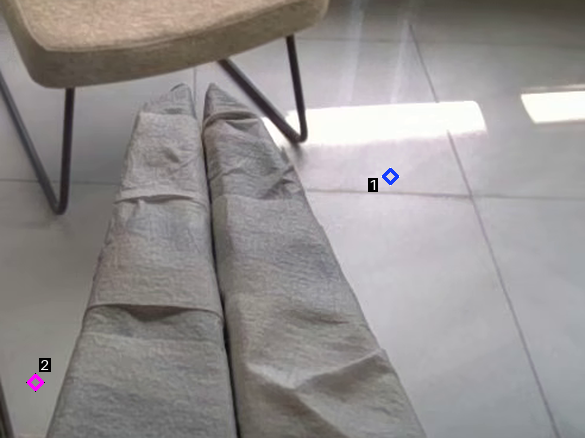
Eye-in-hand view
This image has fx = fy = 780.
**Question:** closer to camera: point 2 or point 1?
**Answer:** point 2

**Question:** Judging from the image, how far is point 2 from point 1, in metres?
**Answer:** approx. 0.84 m

